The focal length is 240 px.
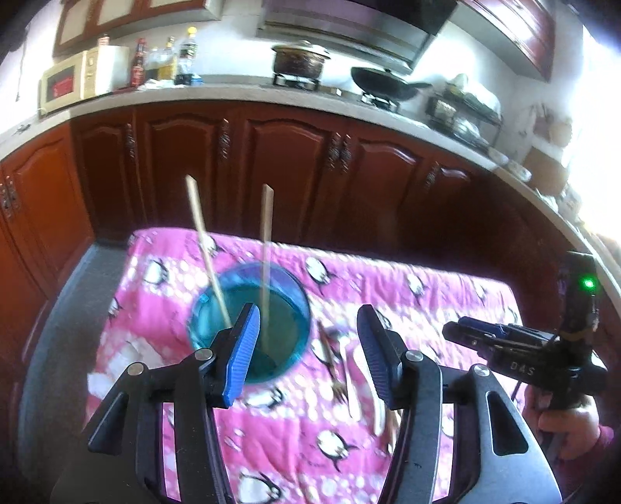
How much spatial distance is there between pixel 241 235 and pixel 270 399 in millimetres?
857

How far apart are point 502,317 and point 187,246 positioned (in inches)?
27.42

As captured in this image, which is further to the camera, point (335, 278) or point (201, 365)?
point (335, 278)

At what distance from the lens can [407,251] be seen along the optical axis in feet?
3.866

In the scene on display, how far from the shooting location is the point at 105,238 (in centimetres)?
94.4

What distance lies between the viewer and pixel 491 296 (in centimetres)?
44.1

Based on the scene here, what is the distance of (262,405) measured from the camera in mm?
256

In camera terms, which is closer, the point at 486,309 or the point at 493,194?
the point at 486,309

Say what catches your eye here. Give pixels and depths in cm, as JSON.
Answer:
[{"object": "blue cup", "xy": [287, 322], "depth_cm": 24.6}]

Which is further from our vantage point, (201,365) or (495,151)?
(495,151)

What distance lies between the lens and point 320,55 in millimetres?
709

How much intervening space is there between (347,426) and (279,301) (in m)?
0.194

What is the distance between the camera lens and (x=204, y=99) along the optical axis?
0.636 meters

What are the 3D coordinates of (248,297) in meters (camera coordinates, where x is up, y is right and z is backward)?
(-0.049, -0.065, -0.260)

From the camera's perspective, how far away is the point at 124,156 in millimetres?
703

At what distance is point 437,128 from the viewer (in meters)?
1.139

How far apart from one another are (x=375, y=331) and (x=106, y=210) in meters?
1.273

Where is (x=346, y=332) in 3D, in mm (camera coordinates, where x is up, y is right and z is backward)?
(-127, 64, -368)
